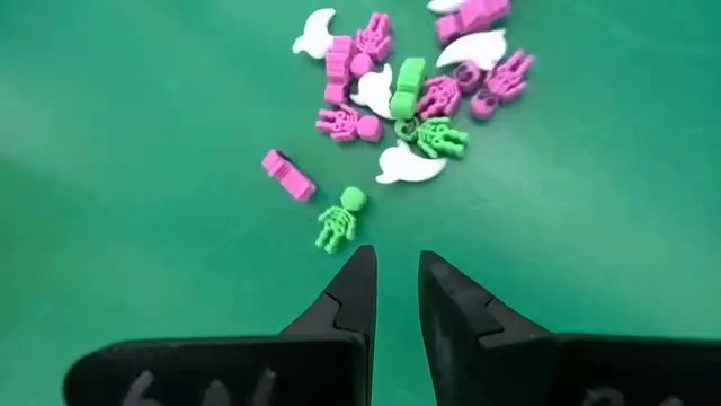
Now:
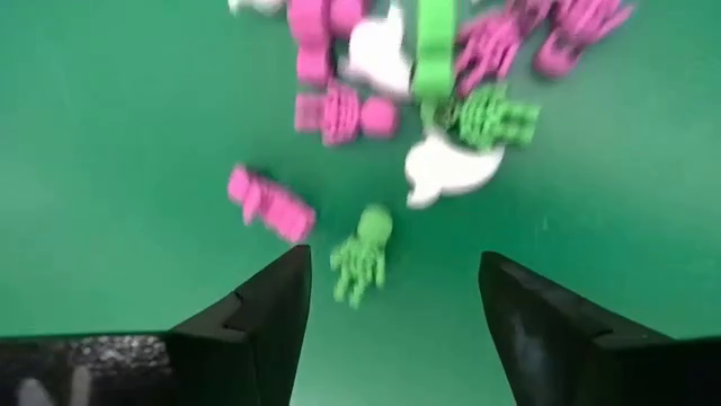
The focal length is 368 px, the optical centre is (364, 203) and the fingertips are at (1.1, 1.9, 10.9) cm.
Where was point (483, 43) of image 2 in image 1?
[437, 93]
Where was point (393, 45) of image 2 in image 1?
[384, 86]
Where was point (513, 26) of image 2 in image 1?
[455, 85]
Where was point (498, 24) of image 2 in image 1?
[447, 83]
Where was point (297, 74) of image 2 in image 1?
[324, 99]
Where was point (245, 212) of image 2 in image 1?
[269, 175]
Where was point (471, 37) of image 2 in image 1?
[430, 89]
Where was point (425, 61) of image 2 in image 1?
[398, 95]
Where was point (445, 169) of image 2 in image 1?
[405, 164]
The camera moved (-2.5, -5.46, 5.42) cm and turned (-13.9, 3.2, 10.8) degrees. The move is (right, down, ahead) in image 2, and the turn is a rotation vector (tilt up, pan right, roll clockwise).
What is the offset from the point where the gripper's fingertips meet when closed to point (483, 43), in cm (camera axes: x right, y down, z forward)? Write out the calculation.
Match in image 1: (437, 93)
Lens distortion: small
With the camera's turn undone = (437, 93) rotated by (13.9, -3.2, -10.8) degrees = (390, -24)
Shift in x = 390 - 483 = -93 px
Pixels from centre = 390 - 364 = 26 px
Depth = (focal length · move right - pixels from centre · move ahead) / shift = (368 · (-2.5) - 26 · 5.42) / (-93) = (-920 - 140.92) / (-93) = -1060.92 / (-93) = 11.4 cm
Right of the camera = (x - centre x) · depth / focal length = (483 - 364) · 11.4 / 368 = 3.7 cm
Down from the camera = (y - centre y) · depth / focal length = (43 - 203) · 11.4 / 368 = -5.0 cm
From the fingertips = (right, down, depth) - fingertips = (3.7, -5.0, 11.4) - (1.1, 1.9, 10.9) = (2.6, -6.9, 0.5) cm
Would the fingertips close on that exact spot? no
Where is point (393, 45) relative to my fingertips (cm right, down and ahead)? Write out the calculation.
Match in image 1: (384, 86)
Lens distortion: small
With the camera's turn undone = (384, 86) rotated by (13.9, -3.2, -10.8) degrees = (331, -22)
Shift in y = -22 - 45 = -67 px
Pixels from centre = -22 - 203 = -225 px
Depth = (focal length · move down - pixels from centre · move ahead) / shift = (368 · (-5.46) - (-225) · 5.42) / (-67) = (-2009.28 - (-1219.5)) / (-67) = -789.78 / (-67) = 11.8 cm
Right of the camera = (x - centre x) · depth / focal length = (393 - 364) · 11.8 / 368 = 0.9 cm
Down from the camera = (y - centre y) · depth / focal length = (45 - 203) · 11.8 / 368 = -5.1 cm
From the fingertips = (right, down, depth) - fingertips = (0.9, -5.1, 11.8) - (1.1, 1.9, 10.9) = (-0.2, -7.0, 0.9) cm
Would the fingertips close on that exact spot? no
